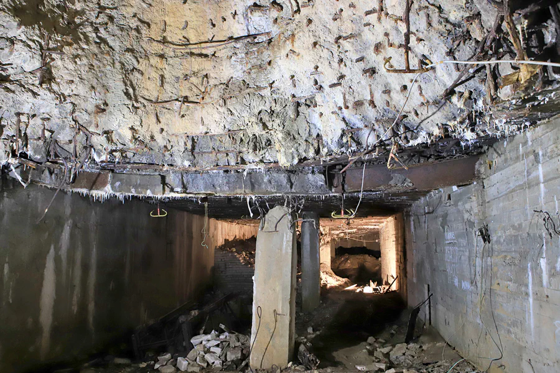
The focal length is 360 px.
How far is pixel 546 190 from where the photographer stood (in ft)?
10.5

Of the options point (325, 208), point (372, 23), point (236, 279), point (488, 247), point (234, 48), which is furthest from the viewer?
point (236, 279)

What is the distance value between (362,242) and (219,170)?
1628cm

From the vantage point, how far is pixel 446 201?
603 centimetres

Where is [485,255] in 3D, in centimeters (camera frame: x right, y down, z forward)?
(258, 87, 449)

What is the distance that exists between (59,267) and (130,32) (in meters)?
4.09

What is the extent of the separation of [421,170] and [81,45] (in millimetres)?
4243

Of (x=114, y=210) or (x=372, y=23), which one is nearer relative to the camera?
(x=372, y=23)

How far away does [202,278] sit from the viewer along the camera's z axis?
36.8ft

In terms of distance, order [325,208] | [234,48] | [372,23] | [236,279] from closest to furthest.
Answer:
[372,23]
[234,48]
[325,208]
[236,279]

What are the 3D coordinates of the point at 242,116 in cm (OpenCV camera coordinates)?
(-43, -81, 411)

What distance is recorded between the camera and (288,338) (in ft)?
18.7

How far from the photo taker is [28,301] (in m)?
5.11

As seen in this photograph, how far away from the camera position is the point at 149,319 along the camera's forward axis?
804 centimetres

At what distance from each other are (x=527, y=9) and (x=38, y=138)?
4943 millimetres

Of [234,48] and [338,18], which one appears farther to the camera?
[234,48]

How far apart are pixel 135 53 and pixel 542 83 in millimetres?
3525

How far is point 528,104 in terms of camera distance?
8.97 ft

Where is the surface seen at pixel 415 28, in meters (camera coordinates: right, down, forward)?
(1.00, -1.16, 2.61)

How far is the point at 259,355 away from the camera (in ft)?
18.7

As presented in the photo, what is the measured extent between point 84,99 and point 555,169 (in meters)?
4.61

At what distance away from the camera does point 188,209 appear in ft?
30.3

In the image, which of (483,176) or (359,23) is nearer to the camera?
(359,23)
